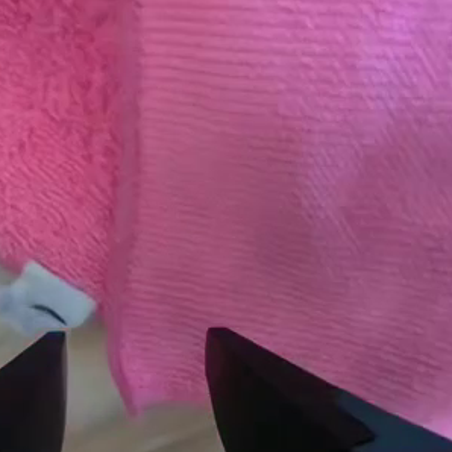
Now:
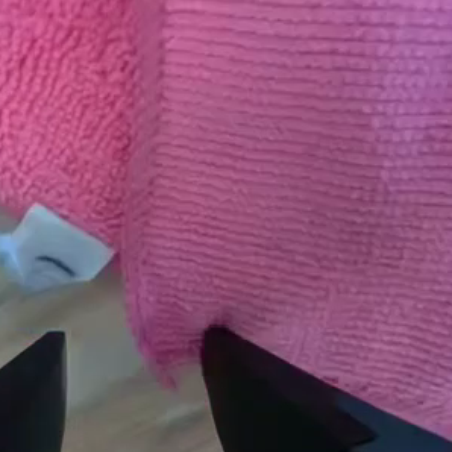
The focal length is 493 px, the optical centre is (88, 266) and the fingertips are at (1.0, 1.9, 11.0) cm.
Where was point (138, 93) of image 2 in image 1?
[119, 173]
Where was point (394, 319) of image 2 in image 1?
[338, 359]
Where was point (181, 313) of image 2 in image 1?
[156, 349]
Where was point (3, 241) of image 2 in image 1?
[4, 292]
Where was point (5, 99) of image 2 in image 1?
[8, 176]
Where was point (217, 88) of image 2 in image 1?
[183, 172]
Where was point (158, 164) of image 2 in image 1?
[139, 222]
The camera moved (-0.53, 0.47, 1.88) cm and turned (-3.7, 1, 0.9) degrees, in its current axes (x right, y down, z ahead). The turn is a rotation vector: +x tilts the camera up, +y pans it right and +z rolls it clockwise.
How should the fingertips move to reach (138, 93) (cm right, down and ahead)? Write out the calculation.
Same point in image 1: (119, 173)
Lens distortion: small
With the camera's turn undone = (119, 173) rotated by (3.7, -1, -0.9) degrees = (109, 139)
Shift in y = 139 - 93 = 46 px
Pixels from centre = 139 - 266 = -127 px
Depth = (focal length * move down - pixels from centre * move ahead) / shift = (493 * 0.47 - (-127) * 1.88) / 46 = (231.71 - (-238.76)) / 46 = 470.47 / 46 = 10.2 cm
Right of the camera = (x - centre x) * depth / focal length = (138 - 88) * 10.2 / 493 = 1.0 cm
Down from the camera = (y - centre y) * depth / focal length = (93 - 266) * 10.2 / 493 = -3.6 cm
Offset = (right, down, depth) - fingertips = (1.0, -3.6, 10.2) - (1.0, 1.9, 11.0) = (0.0, -5.5, -0.8) cm
Between the fingers? no
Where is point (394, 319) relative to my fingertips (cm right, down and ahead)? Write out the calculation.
Same point in image 1: (338, 359)
Lens distortion: small
With the camera's turn undone = (338, 359) rotated by (3.7, -1, -0.9) degrees = (326, 322)
Shift in x = 326 - 394 = -68 px
Pixels from centre = 326 - 88 = 238 px
Depth = (focal length * move right - pixels from centre * move ahead) / shift = (493 * (-0.53) - 238 * 1.88) / (-68) = (-261.29 - 447.44) / (-68) = -708.73 / (-68) = 10.4 cm
Right of the camera = (x - centre x) * depth / focal length = (394 - 88) * 10.4 / 493 = 6.5 cm
Down from the camera = (y - centre y) * depth / focal length = (319 - 266) * 10.4 / 493 = 1.1 cm
Offset = (right, down, depth) - fingertips = (6.5, 1.1, 10.4) - (1.0, 1.9, 11.0) = (5.5, -0.8, -0.6) cm
Between the fingers? no
